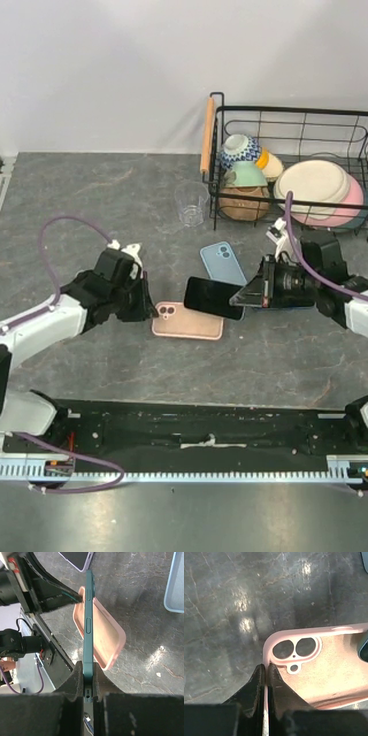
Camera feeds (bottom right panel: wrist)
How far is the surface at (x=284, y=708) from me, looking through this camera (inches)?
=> 2.9 in.
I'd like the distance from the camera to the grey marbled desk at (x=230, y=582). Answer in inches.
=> 6.3 in.
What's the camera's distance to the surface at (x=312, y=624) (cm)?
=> 20.8 cm.
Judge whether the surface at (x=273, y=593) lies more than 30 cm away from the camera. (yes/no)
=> No.
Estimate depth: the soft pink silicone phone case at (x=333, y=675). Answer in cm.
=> 17.4 cm.
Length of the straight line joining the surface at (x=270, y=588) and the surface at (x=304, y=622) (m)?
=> 0.050 m.
